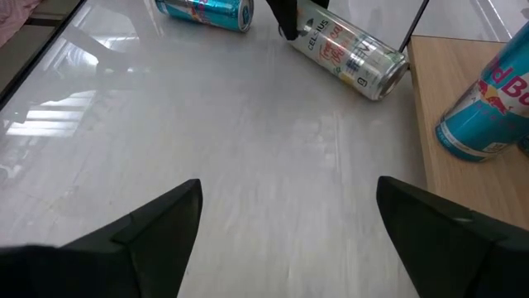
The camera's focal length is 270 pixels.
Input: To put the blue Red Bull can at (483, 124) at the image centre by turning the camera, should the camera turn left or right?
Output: Right
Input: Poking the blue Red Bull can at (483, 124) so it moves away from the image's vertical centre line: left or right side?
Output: Left
